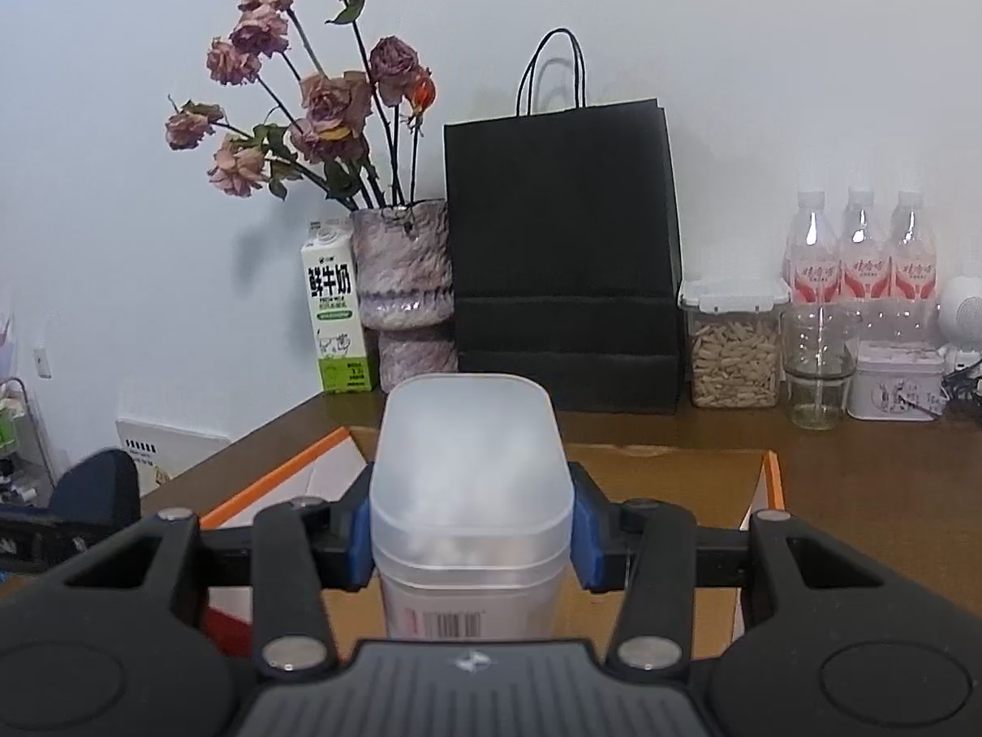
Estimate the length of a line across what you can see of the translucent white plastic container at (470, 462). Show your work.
True span ~ 3.7 cm
Opposite edges: (370, 506), (574, 506)
Span in the image = 574 - 370 = 204 px
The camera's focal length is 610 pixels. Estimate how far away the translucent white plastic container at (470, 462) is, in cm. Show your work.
Depth = focal length * true span / span in the image = 610 * 3.7 / 204 = 11.1 cm
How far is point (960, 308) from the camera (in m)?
0.52
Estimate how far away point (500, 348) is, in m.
0.70
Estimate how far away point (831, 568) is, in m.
0.07
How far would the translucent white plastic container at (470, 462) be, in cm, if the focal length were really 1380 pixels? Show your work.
Depth = focal length * true span / span in the image = 1380 * 3.7 / 204 = 25.0 cm
